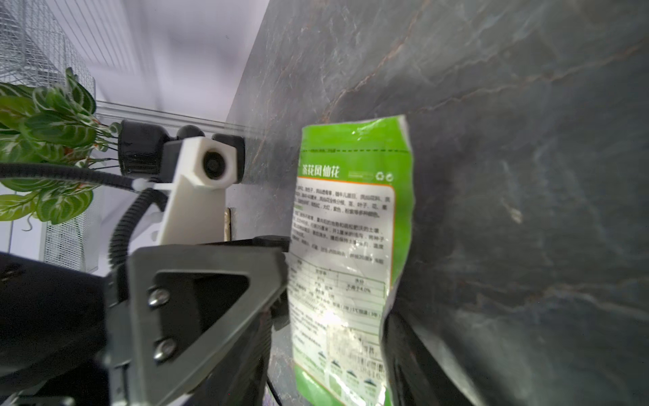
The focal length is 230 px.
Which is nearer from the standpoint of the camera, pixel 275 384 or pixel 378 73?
pixel 378 73

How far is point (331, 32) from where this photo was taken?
0.17 metres

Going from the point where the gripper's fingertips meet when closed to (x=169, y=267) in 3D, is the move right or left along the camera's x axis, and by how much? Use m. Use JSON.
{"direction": "left", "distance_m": 0.070}

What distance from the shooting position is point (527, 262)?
0.222ft

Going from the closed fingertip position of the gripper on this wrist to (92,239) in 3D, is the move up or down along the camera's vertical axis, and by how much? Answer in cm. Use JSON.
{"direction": "down", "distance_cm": 4.3}

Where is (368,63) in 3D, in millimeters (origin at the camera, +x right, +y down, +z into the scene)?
(24, -72, 131)

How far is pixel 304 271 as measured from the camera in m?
0.10

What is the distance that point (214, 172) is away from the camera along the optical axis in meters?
0.14

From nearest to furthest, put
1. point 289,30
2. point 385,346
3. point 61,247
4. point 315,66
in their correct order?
1. point 385,346
2. point 315,66
3. point 289,30
4. point 61,247

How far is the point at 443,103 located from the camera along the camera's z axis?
91 mm

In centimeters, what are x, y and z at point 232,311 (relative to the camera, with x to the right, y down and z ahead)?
(-4.0, 4.5, 9.6)

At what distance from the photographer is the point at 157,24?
38.4 centimetres

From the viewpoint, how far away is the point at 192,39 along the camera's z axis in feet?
1.35

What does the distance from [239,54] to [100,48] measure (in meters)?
0.27

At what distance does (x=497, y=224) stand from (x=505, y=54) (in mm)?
51

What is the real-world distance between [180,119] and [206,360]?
0.77m

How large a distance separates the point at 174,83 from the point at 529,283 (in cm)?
68.7

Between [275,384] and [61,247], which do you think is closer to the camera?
[275,384]

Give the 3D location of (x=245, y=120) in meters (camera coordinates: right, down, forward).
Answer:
(-0.150, -0.135, 0.426)

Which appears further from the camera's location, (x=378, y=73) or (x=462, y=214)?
(x=378, y=73)

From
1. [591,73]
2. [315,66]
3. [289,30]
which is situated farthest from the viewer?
[289,30]

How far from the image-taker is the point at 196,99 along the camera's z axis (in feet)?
1.96

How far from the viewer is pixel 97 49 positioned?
0.44m

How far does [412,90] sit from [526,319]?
90 millimetres

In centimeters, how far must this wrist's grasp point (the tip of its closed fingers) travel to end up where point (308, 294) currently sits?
1.4

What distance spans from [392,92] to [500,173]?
0.206 feet

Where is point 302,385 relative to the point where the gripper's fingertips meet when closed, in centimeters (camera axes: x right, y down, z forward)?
(-1.2, 3.4, 1.4)
